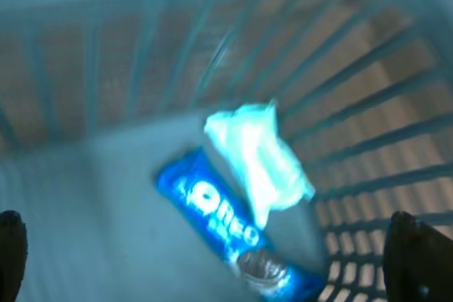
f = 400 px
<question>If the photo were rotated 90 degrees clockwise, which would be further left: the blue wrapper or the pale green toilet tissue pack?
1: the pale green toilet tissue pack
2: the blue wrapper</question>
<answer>2</answer>
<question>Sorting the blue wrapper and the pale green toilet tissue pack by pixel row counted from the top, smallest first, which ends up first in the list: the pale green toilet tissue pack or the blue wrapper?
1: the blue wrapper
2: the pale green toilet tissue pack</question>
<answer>2</answer>
